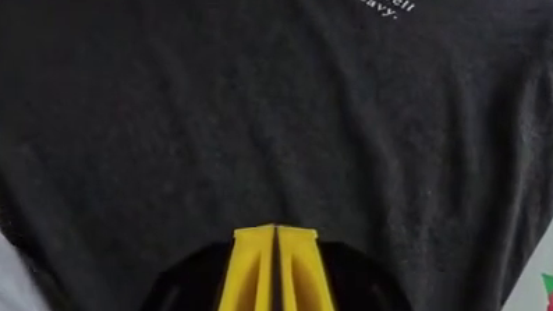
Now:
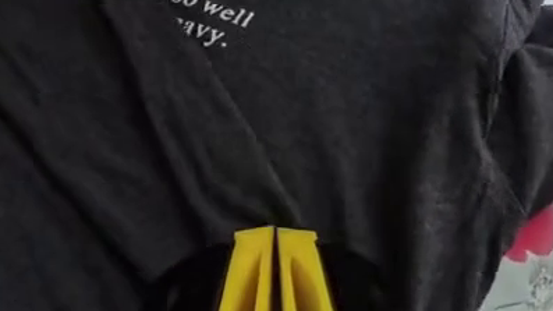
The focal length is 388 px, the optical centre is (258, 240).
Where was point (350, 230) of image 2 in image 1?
[473, 136]
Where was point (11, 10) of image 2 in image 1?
out of view
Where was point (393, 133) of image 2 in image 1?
[501, 87]
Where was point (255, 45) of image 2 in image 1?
[413, 24]
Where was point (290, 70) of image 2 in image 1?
[437, 40]
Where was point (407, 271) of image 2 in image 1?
[511, 165]
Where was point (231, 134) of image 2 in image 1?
[399, 67]
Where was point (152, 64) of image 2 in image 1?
[347, 18]
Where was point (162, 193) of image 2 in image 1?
[350, 90]
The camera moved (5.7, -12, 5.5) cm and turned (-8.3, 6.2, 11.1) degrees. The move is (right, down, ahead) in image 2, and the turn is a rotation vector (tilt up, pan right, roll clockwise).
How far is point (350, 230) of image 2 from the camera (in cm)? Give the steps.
Same point in image 1: (473, 136)
Lens distortion: too large to triangulate
Estimated depth ≈ 17.3 cm
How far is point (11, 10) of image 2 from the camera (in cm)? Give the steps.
Same point in image 1: out of view, so can't triangulate
Estimated depth ≈ 18.7 cm
